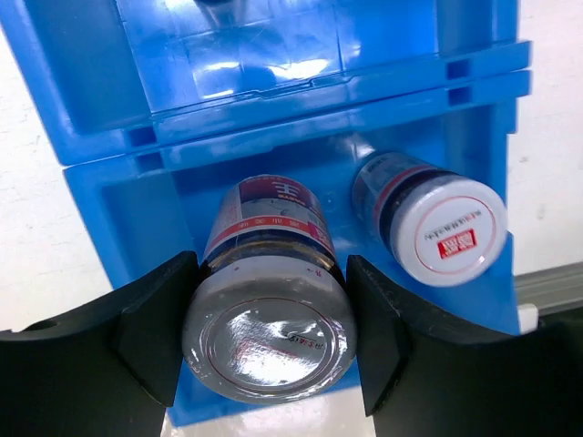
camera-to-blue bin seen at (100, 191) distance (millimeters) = 154
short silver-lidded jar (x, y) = (269, 339)
